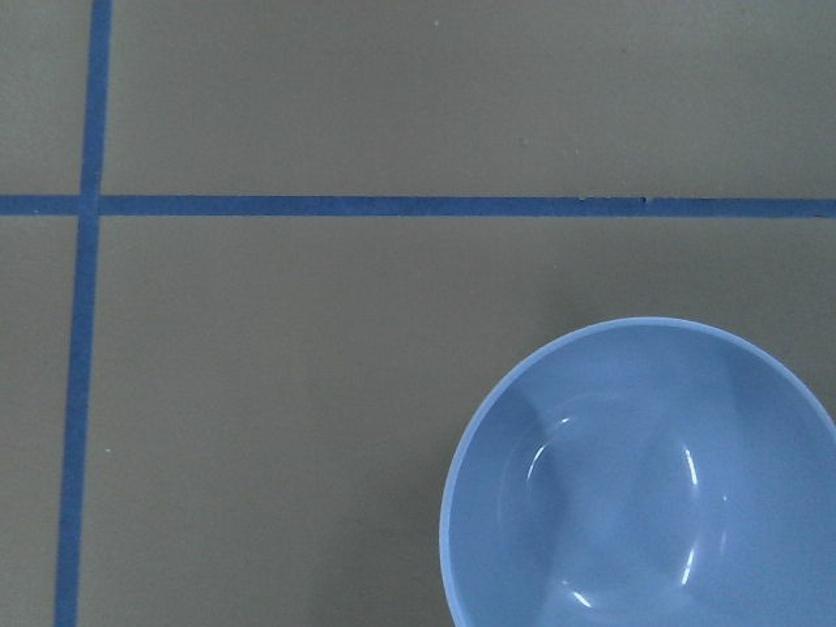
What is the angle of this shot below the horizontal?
Roughly 84 degrees
